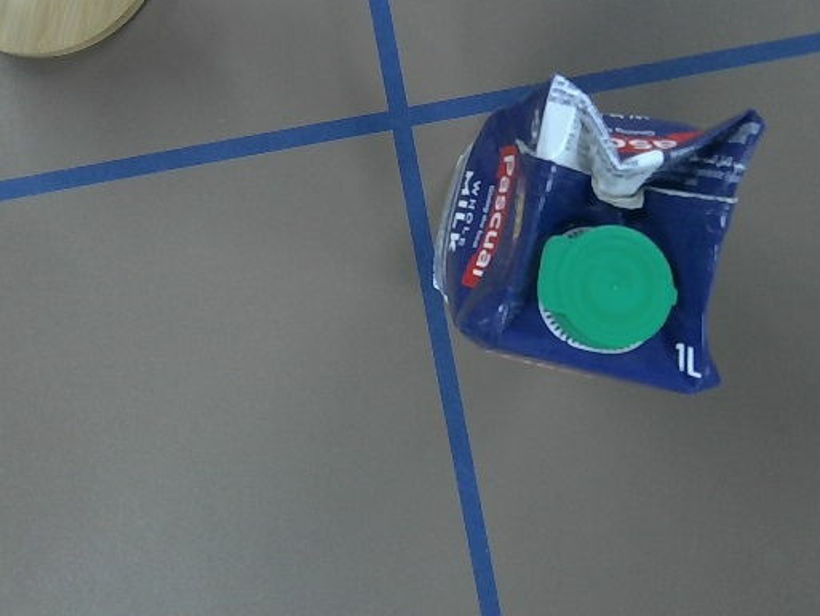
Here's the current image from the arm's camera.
Query: In this image, is the green cap at (603, 288) narrower than 20 mm? True or false?
Result: false
Query: how far away is the milk carton at (600, 247) from the green cap at (603, 288)
A rough figure will do. Tell me briefly.
Result: They're about 11 mm apart.
Query: What distance is the milk carton at (600, 247) from the camera at? A rough figure will do. Tell me briefly.
Result: It's 189 mm away.
